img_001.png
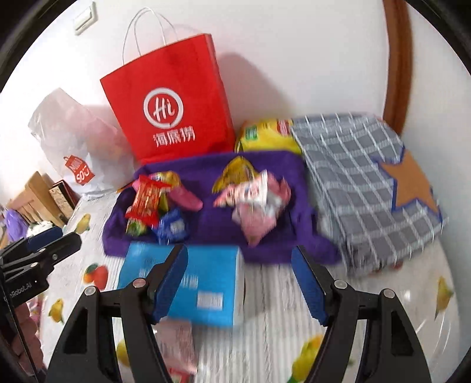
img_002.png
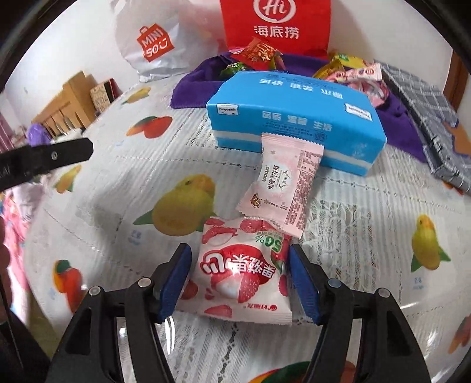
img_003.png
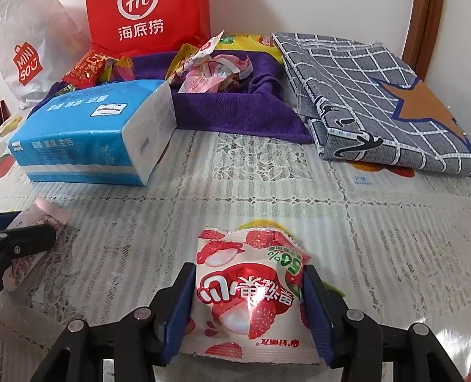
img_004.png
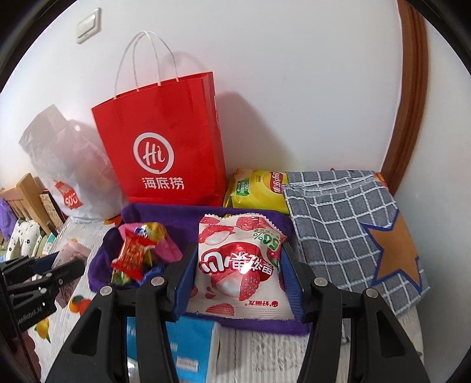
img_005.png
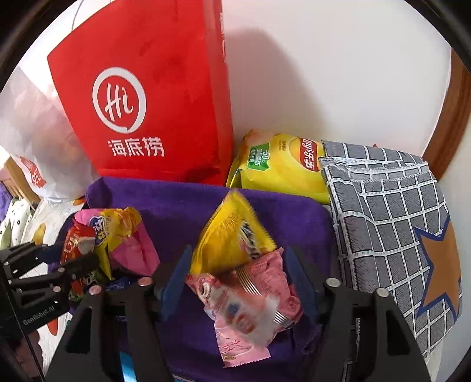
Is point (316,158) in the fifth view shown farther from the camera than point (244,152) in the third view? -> Yes
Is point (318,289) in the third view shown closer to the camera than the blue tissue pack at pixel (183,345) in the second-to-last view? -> Yes
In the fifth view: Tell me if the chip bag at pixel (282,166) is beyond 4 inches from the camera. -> Yes
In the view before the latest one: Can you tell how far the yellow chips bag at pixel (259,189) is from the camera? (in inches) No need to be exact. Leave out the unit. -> 15
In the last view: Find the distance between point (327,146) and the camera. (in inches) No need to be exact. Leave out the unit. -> 9
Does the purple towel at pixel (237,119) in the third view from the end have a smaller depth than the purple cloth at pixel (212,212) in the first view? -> Yes
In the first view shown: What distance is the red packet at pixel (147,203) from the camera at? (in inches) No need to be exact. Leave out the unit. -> 10
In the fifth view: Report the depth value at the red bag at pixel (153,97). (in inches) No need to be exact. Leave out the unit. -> 5
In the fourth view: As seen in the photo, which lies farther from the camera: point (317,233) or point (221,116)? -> point (221,116)
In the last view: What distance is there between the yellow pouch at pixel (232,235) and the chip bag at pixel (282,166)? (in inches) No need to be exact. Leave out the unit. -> 5
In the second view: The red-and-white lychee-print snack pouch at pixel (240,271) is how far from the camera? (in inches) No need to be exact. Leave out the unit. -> 4
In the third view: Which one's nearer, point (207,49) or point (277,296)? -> point (277,296)
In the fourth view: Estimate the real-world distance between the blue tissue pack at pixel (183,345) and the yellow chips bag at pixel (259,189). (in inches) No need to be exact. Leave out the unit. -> 12
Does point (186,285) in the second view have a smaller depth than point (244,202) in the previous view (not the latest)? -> Yes
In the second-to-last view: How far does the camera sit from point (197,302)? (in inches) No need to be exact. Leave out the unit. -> 3
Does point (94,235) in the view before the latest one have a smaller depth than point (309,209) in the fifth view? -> No
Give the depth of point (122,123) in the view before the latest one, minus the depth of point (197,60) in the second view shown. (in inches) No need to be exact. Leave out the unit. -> -3
